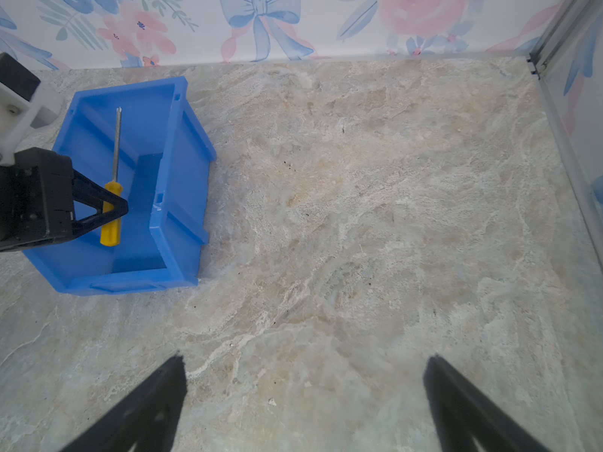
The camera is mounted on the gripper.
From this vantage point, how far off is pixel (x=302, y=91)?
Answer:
Roughly 45.8 centimeters.
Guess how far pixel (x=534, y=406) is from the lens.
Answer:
Roughly 25.0 centimeters.
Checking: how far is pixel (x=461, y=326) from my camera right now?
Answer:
Roughly 28.4 centimeters.
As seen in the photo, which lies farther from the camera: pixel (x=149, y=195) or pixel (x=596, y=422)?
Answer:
Pixel (x=149, y=195).
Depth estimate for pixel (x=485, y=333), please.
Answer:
Roughly 27.8 centimeters.
